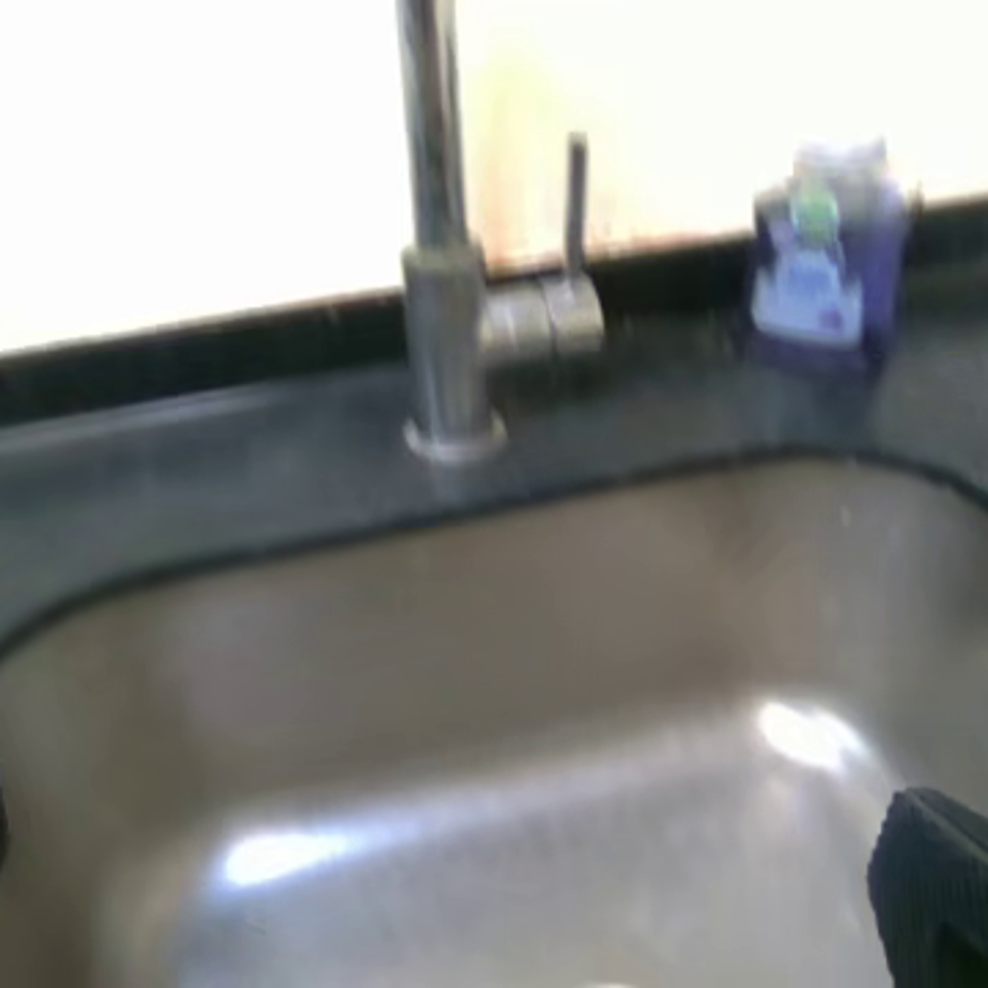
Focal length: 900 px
1. Does the left half of the photo contain more or less of the soap bottle at (835, 218) than the right half?
less
2. If the photo were rotated 90 degrees clockwise, would the chrome tap appear below or above the soap bottle at (835, 218)?
above
